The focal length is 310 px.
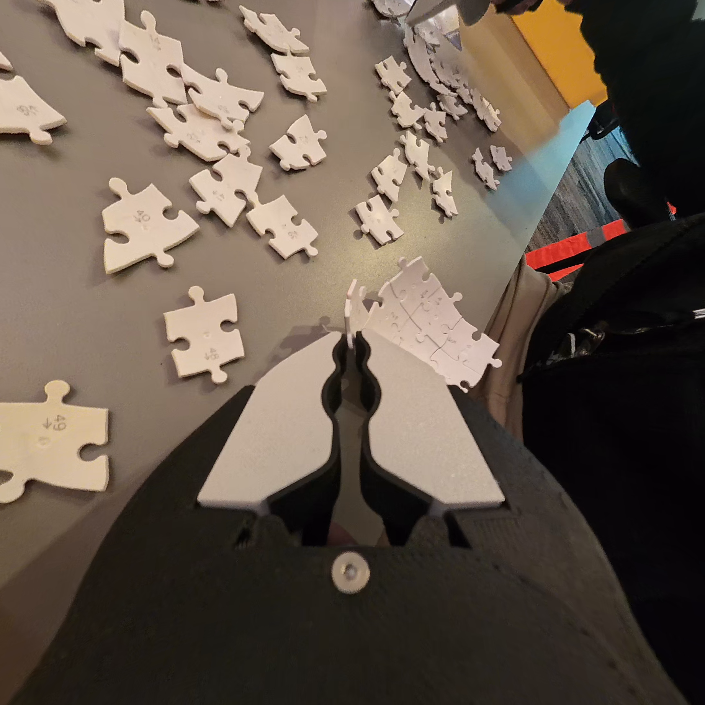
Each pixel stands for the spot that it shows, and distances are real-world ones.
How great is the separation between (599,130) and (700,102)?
2.16 m

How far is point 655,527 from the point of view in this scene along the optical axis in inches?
8.06

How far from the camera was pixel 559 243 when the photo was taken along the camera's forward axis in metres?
1.44

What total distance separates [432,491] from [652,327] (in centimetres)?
27.8

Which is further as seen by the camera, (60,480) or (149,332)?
(149,332)

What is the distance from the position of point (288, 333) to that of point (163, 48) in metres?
0.14

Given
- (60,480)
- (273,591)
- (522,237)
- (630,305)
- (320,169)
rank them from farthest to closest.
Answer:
(522,237)
(630,305)
(320,169)
(60,480)
(273,591)

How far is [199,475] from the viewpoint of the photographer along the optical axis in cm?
6.7

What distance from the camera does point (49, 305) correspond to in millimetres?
102

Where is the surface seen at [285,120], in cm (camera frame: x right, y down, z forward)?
(-3.8, -13.2, 17.9)

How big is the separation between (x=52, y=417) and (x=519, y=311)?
1.235 ft

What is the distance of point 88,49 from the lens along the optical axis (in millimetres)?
129

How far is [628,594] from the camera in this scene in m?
0.21

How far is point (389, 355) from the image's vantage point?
0.11 meters

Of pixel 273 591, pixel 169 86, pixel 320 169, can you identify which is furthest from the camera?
pixel 320 169

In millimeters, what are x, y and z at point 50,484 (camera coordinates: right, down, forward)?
(-91, 40, 92)

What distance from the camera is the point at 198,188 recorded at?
0.452 feet

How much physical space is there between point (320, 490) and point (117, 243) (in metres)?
0.12

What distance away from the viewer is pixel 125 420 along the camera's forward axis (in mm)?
106

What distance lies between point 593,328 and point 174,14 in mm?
354

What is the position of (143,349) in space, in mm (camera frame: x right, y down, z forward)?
(-77, -1, 114)

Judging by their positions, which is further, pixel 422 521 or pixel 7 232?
pixel 7 232

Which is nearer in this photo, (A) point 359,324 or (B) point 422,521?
(B) point 422,521
